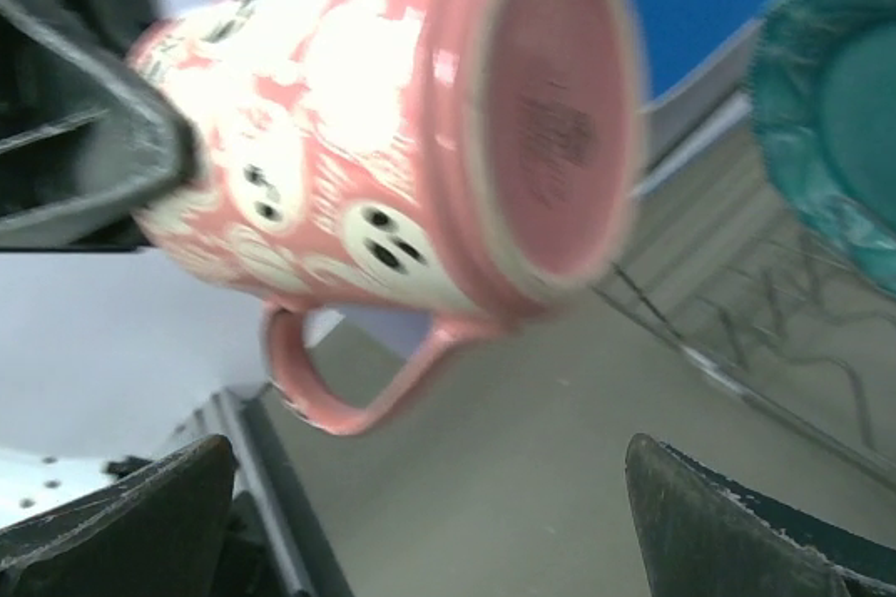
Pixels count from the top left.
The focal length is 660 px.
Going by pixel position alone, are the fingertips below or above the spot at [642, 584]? above
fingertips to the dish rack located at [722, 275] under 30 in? yes
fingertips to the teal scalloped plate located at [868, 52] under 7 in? no
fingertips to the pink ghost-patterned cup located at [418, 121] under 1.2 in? no
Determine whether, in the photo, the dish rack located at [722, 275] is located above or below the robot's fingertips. above
